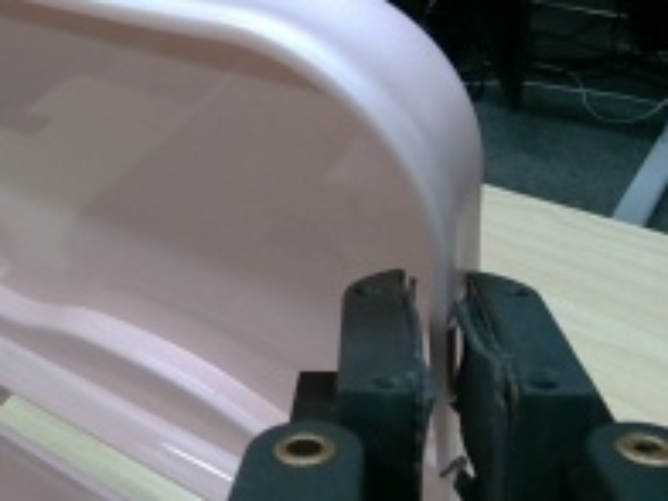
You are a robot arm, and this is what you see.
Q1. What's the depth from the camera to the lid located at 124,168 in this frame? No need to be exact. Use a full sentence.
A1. The distance from the camera to the lid located at 124,168 is 0.18 m.

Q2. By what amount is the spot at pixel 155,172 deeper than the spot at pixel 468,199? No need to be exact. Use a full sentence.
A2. The depth gap between the spot at pixel 468,199 and the farther spot at pixel 155,172 is 0.07 m.

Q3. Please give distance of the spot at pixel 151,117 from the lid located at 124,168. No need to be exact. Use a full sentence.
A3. The distance of the spot at pixel 151,117 from the lid located at 124,168 is about 0.02 m.

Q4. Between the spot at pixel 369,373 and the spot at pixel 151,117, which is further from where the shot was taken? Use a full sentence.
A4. Of the spot at pixel 151,117 and the spot at pixel 369,373, the one sitting further away is the spot at pixel 151,117.

